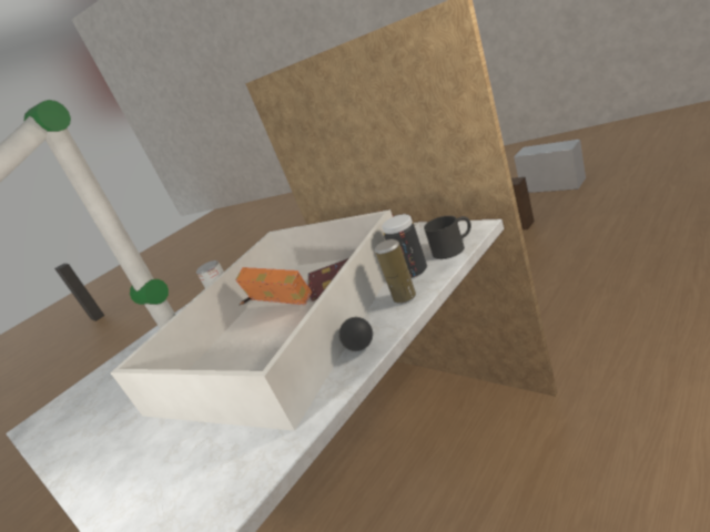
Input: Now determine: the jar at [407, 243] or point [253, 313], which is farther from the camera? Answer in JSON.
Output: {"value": "point [253, 313]"}
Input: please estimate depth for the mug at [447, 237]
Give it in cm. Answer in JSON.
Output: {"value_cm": 107.0}
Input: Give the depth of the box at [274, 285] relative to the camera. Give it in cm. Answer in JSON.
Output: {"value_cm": 107.6}
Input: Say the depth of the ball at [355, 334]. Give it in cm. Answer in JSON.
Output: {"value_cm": 85.5}
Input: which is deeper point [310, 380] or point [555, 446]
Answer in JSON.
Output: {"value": "point [555, 446]"}
